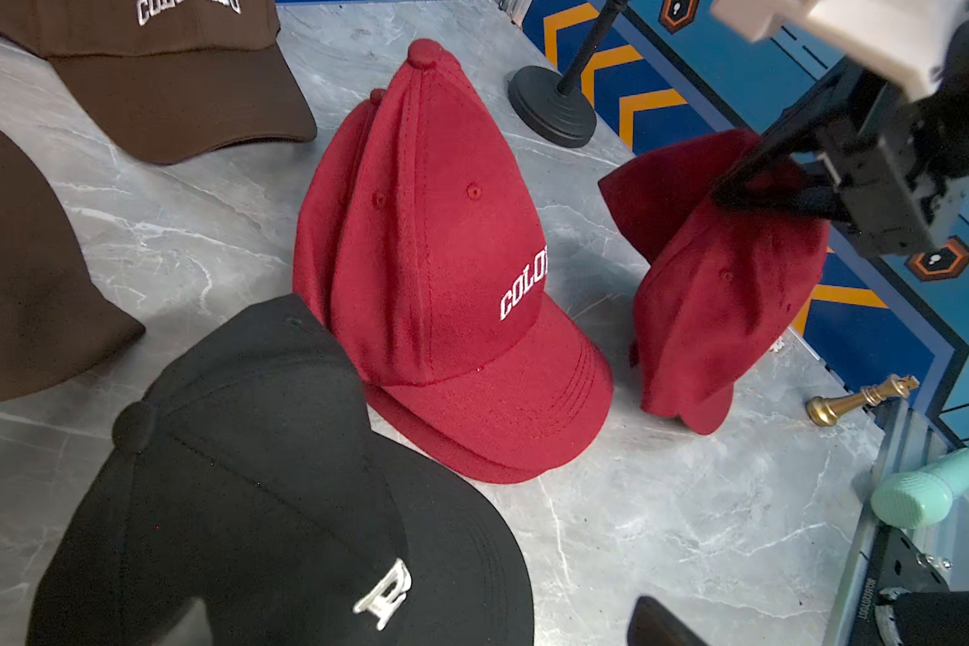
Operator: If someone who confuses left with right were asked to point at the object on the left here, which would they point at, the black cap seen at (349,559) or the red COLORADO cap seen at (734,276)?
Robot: the red COLORADO cap
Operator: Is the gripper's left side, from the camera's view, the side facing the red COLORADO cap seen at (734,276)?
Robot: no
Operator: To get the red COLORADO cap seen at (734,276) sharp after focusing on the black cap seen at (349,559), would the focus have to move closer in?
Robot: no
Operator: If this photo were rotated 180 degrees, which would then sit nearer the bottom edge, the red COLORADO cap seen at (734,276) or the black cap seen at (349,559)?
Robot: the red COLORADO cap
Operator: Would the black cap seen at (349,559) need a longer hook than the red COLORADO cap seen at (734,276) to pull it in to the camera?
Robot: no
